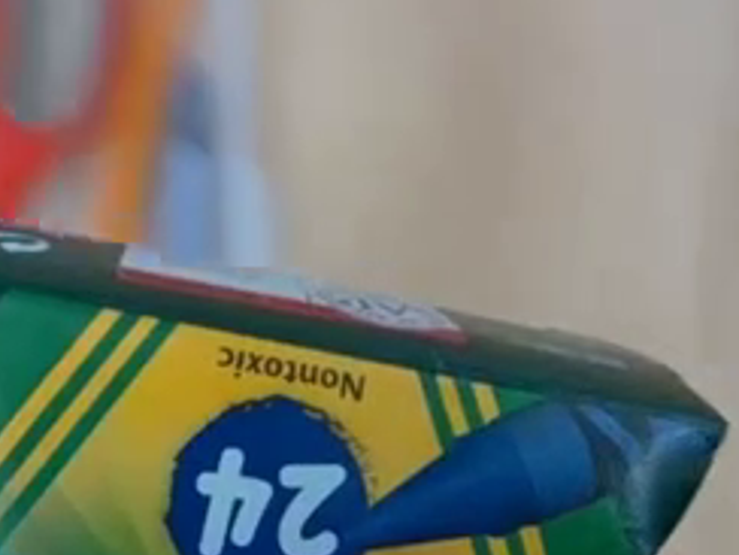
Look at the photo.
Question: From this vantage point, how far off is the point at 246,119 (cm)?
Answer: 23.6 centimeters

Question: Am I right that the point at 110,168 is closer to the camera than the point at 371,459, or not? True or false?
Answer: False

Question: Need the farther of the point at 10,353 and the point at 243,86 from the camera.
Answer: The point at 243,86

